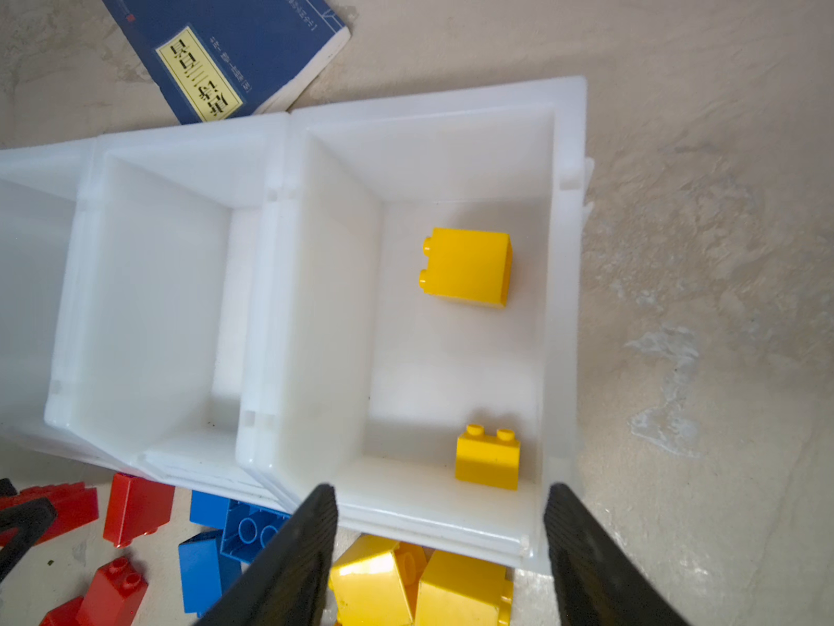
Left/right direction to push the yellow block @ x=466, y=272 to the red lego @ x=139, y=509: left.
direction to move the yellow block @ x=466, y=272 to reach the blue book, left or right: left
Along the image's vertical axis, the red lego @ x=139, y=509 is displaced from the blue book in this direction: down.
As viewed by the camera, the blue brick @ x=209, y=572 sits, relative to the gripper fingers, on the left.
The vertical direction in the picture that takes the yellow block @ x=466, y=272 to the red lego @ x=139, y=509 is down.
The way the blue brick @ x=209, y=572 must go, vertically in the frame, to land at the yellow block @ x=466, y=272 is up.
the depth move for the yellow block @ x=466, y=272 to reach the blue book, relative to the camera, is farther
